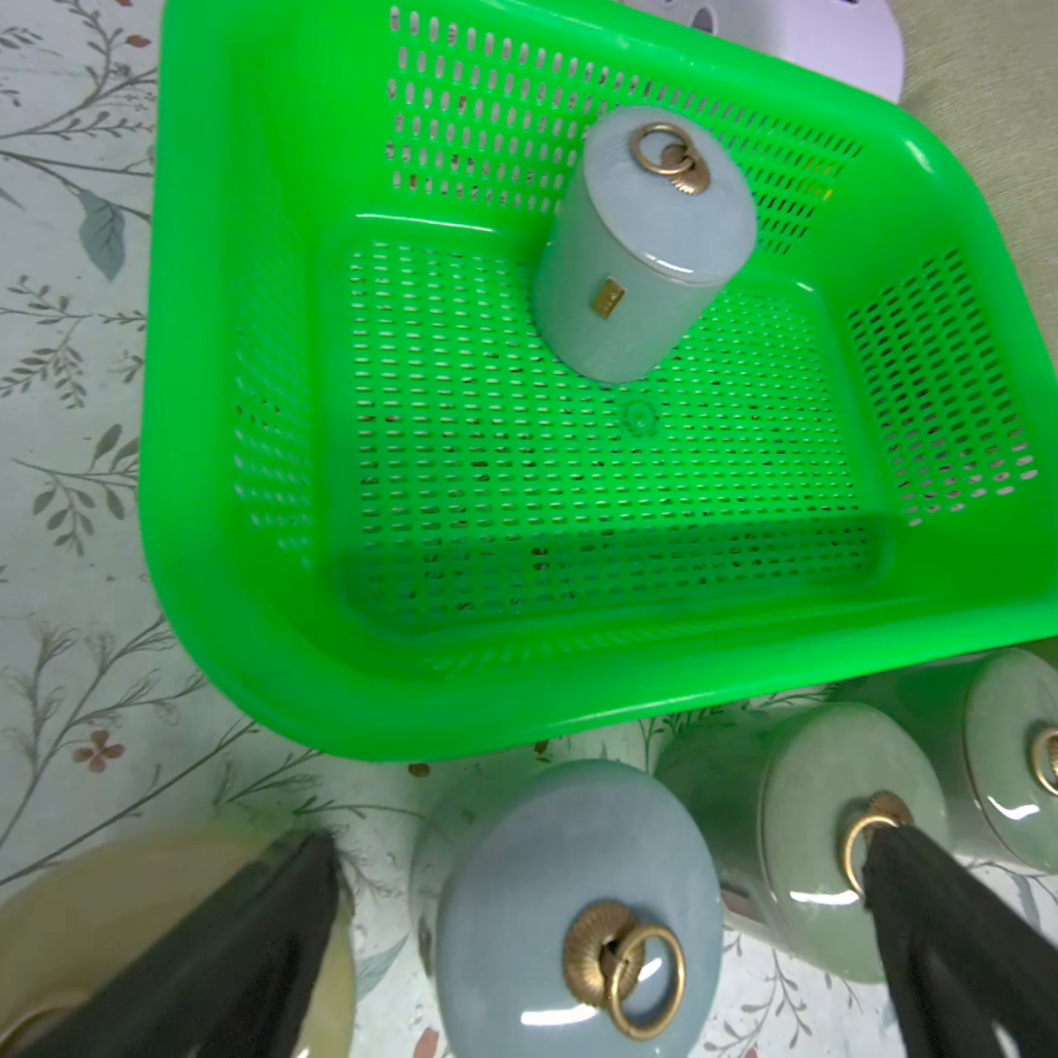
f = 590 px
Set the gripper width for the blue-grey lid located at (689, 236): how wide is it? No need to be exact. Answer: about 8 cm
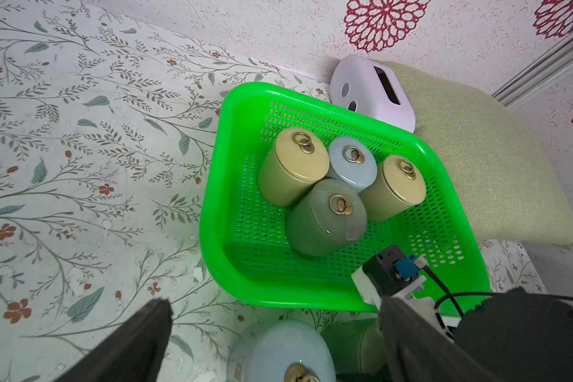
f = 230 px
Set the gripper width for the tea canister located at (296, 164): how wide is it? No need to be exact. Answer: about 7 cm
